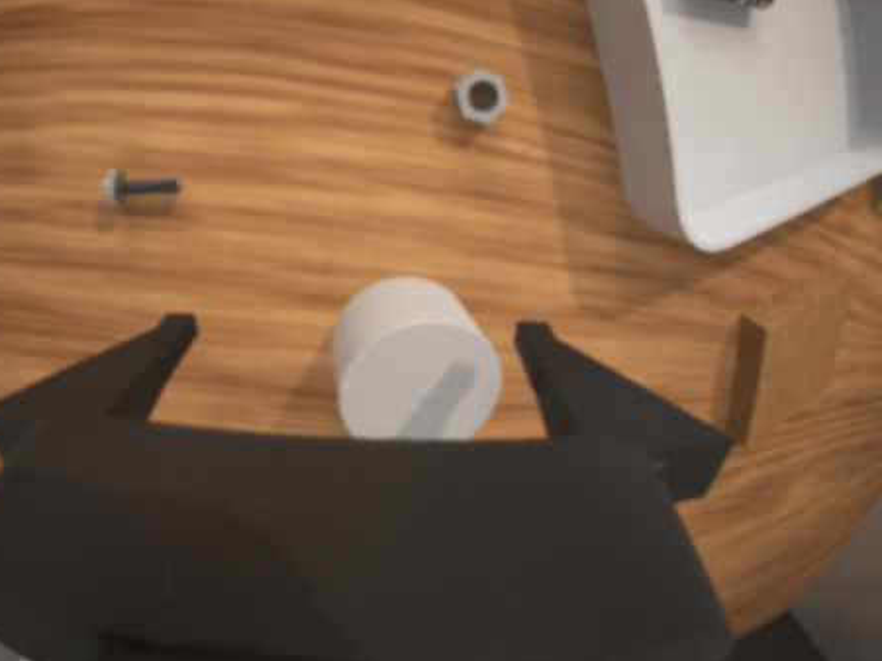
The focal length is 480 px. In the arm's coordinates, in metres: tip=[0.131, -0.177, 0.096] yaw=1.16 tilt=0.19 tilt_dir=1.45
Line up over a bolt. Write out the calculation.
Bolt: at (122, 185)
Where the gripper would land: (339, 272)
Gap right in the image ~ -0.070 m
Gap up in the image ~ 0.036 m
Image right, in the arm's axes = (cos(yaw), sin(yaw)) = (cos(1.16), sin(1.16)) = (0.399, 0.917)
Image up, in the arm's axes = (-sin(yaw), cos(yaw)) = (-0.917, 0.399)
Move = gap right * image right + gap up * image up = -0.070 * (0.399, 0.917) + 0.036 * (-0.917, 0.399) = (-0.061, -0.050) m
Goal = tip + move = (0.131, -0.177) + (-0.061, -0.050) = (0.070, -0.227) m
Length of the move = sqrt((-0.061)**2 + (-0.050)**2) = 0.079 m
Lined up to begin with (within 0.02 m)? 0.079 >= 0.02, so no
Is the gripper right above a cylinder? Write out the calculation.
Cylinder: at (412, 363)
Where the gripper would land: (339, 272)
Gap right in the image ~ 0.018 m
Gap up in the image ~ -0.016 m
Image right, in the arm's axes = (cos(yaw), sin(yaw)) = (cos(1.16), sin(1.16)) = (0.399, 0.917)
Image up, in the arm's axes = (-sin(yaw), cos(yaw)) = (-0.917, 0.399)
Move = gap right * image right + gap up * image up = 0.018 * (0.399, 0.917) + (-0.016) * (-0.917, 0.399) = (0.022, 0.010) m
Goal = tip + move = (0.131, -0.177) + (0.022, 0.010) = (0.153, -0.167) m
Length of the move = sqrt(0.022**2 + 0.010**2) = 0.024 m
Lined up (within 0.02 m)? 0.024 >= 0.02, so no
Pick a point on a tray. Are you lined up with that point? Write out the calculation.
Tray: at (737, 67)
Where the gripper would land: (339, 272)
Gap right in the image ~ 0.166 m
Gap up in the image ~ 0.089 m
Image right, in the arm's axes = (cos(yaw), sin(yaw)) = (cos(1.16), sin(1.16)) = (0.399, 0.917)
Image up, in the arm's axes = (-sin(yaw), cos(yaw)) = (-0.917, 0.399)
Move = gap right * image right + gap up * image up = 0.166 * (0.399, 0.917) + 0.089 * (-0.917, 0.399) = (-0.015, 0.188) m
Goal = tip + move = (0.131, -0.177) + (-0.015, 0.188) = (0.116, 0.011) m
Length of the move = sqrt((-0.015)**2 + 0.188**2) = 0.189 m
Lined up (within 0.02 m)? 0.189 >= 0.02, so no
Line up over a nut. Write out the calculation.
Nut: at (492, 91)
Where the gripper would land: (339, 272)
Gap right in the image ~ 0.049 m
Gap up in the image ~ 0.062 m
Image right, in the arm's axes = (cos(yaw), sin(yaw)) = (cos(1.16), sin(1.16)) = (0.399, 0.917)
Image up, in the arm's axes = (-sin(yaw), cos(yaw)) = (-0.917, 0.399)
Move = gap right * image right + gap up * image up = 0.049 * (0.399, 0.917) + 0.062 * (-0.917, 0.399) = (-0.037, 0.070) m
Goal = tip + move = (0.131, -0.177) + (-0.037, 0.070) = (0.094, -0.107) m
Length of the move = sqrt((-0.037)**2 + 0.070**2) = 0.079 m
Lined up to begin with (within 0.02 m)? 0.079 >= 0.02, so no
